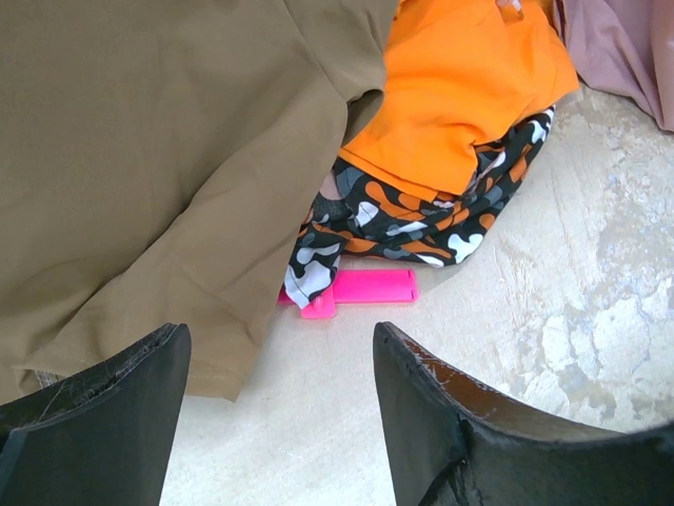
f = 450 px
<question>How distant is the tan-brown shorts near x=82, y=157 from the pink clip near x=367, y=287?
a: 392mm
b: 214mm</question>
<answer>b</answer>
<question>In this picture, how far from the camera is the patterned cloth near x=409, y=216?
a: 747mm
b: 161mm
c: 347mm
d: 1606mm</question>
<answer>c</answer>
<question>Given the point at x=310, y=284 and the point at x=417, y=361, return the one farther from the camera.
a: the point at x=417, y=361
b: the point at x=310, y=284</question>
<answer>b</answer>
